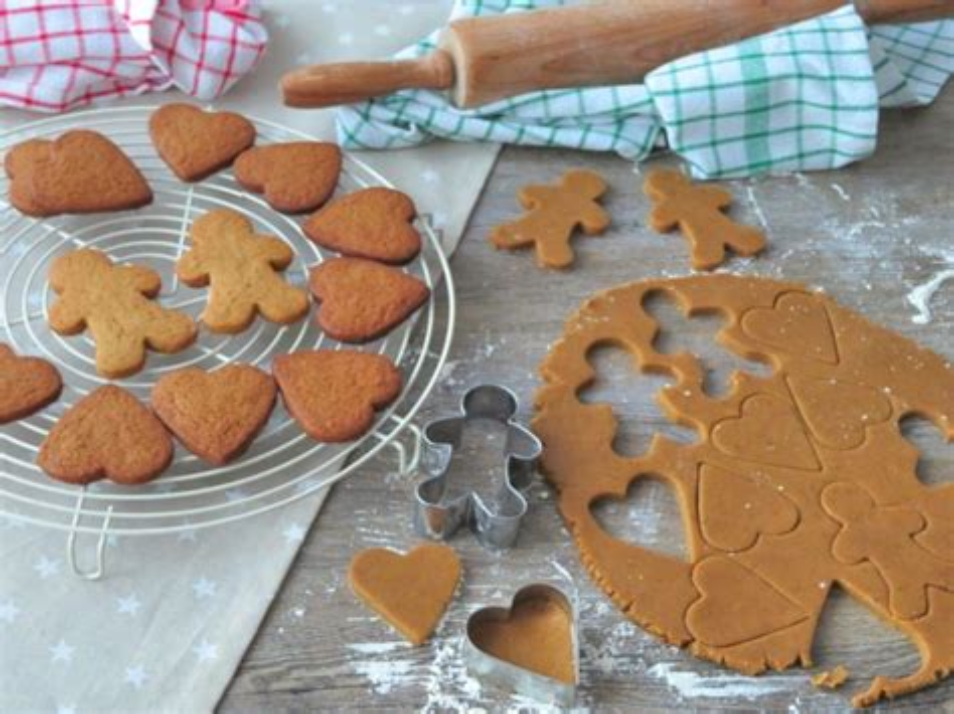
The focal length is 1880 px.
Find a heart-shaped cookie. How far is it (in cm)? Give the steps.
Position in the image: (107, 441)
Endpoints: (41, 447), (168, 435)
Apparent size = sqrt((168 - 41)^2 + (447 - 435)^2) = 128 px
Actual size ≈ 5.9 cm
Depth = focal length * actual size / apparent size = 1880 * 5.9 / 128 = 86.7 cm
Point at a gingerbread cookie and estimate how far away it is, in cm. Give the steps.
Position in the image: (115, 310)
Endpoints: (51, 268), (180, 350)
Apparent size = sqrt((180 - 51)^2 + (350 - 268)^2) = 153 px
Actual size ≈ 7.5 cm
Depth = focal length * actual size / apparent size = 1880 * 7.5 / 153 = 92.2 cm
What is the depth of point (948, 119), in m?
1.117
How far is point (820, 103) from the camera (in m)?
1.055
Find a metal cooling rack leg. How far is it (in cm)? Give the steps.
Position in the image: (99, 546)
Endpoints: (85, 489), (89, 578)
Apparent size = sqrt((89 - 85)^2 + (578 - 489)^2) = 89 px
Actual size ≈ 4.0 cm
Depth = focal length * actual size / apparent size = 1880 * 4.0 / 89 = 84.5 cm
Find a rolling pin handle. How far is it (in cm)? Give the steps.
Position in the image: (365, 81)
Endpoints: (282, 91), (453, 69)
Apparent size = sqrt((453 - 282)^2 + (91 - 69)^2) = 172 px
Actual size ≈ 9.2 cm
Depth = focal length * actual size / apparent size = 1880 * 9.2 / 172 = 100.6 cm
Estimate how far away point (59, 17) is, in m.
1.039
